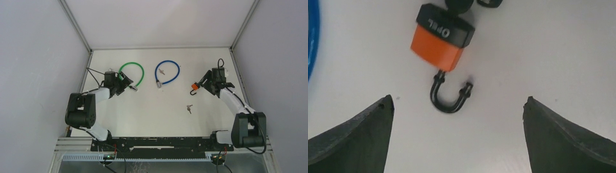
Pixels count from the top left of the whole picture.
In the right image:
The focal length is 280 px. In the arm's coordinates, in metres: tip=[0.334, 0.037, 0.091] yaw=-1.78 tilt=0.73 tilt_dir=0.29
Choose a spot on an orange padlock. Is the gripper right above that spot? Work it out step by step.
Orange padlock: at (439, 42)
Where the gripper would land: (501, 66)
Gap right in the picture ≈ -0.043 m
Gap up in the picture ≈ 0.020 m
Picture right, in the arm's axes = (cos(yaw), sin(yaw)) = (cos(-1.78), sin(-1.78)) = (-0.208, -0.978)
Picture up, in the arm's axes = (-sin(yaw), cos(yaw)) = (0.978, -0.208)
Move = gap right × picture right + gap up × picture up = -0.043 × (-0.208, -0.978) + 0.020 × (0.978, -0.208) = (0.029, 0.038) m
New position = tip + move = (0.334, 0.037) + (0.029, 0.038) = (0.363, 0.075) m
Distance to move = √(0.029² + 0.038²) = 0.048 m
Lined up (within 0.02 m)? 0.048 ≥ 0.02, so no
